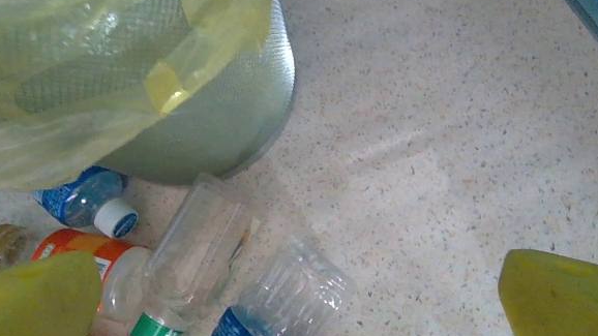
<question>Is the blue-labelled bottle at [270, 318] leftward or rightward of the gripper?</question>
<answer>Left</answer>
<question>Tell me whether the green-banded bottle at [182, 267] is left or right of the end effector.</question>
<answer>Left</answer>
<question>Euclidean distance, fingertips → the white cap at [116, 218]?</question>
<answer>292 mm</answer>
<question>How far is the green-banded bottle at [182, 267] in front of your fingers, counting only the gripper's forward direction?</question>
<answer>155 mm</answer>
